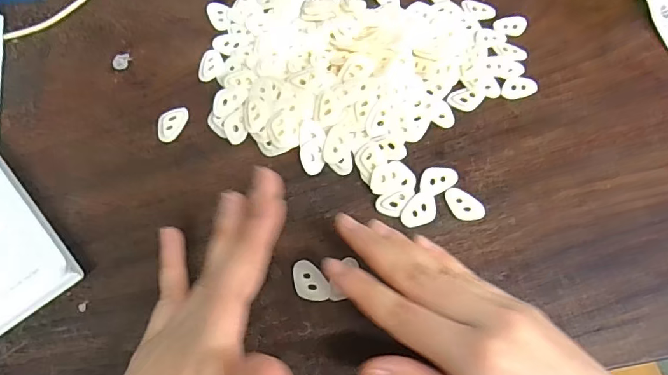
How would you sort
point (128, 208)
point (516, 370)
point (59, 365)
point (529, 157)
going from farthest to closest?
point (529, 157)
point (128, 208)
point (59, 365)
point (516, 370)

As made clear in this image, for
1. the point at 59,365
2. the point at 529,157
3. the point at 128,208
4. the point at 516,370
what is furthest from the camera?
the point at 529,157

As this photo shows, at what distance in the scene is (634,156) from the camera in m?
0.31

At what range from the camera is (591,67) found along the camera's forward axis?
339 millimetres

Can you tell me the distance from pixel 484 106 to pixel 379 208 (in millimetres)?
109

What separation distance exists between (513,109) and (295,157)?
156mm

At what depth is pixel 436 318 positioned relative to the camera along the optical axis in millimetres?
212

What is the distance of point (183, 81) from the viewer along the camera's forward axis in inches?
12.44

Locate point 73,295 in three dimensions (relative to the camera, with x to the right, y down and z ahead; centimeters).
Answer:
(-14.5, 6.0, 25.8)

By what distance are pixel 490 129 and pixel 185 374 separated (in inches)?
9.34

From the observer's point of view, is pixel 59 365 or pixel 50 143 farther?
pixel 50 143

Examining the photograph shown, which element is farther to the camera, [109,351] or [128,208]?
[128,208]

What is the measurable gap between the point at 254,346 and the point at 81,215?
12.9cm

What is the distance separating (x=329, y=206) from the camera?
0.29 meters

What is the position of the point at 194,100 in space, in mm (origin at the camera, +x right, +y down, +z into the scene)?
(-93, -59, 310)

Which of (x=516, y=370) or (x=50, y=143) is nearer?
(x=516, y=370)

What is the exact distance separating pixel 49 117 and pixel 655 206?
394mm

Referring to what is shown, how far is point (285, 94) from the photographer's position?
30.4cm

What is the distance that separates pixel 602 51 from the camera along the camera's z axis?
345 mm

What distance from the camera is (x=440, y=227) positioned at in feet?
0.93

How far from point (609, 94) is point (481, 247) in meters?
0.15

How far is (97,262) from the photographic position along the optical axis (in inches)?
10.51

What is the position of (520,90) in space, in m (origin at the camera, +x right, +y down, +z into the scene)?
(0.131, -0.068, 0.325)
